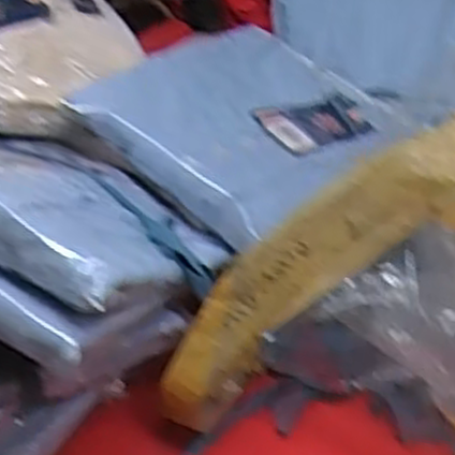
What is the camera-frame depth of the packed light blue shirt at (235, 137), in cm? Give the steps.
Edges: (64, 104), (404, 126)
Physical size across the line of sight ≈ 27.5 cm
Size in the image = sqrt((404 - 64)^2 + (126 - 104)^2) = 341 px
Focal length ≈ 860 px
Depth = focal length * physical size / size in the image = 860 * 27.5 / 341 = 69.4 cm
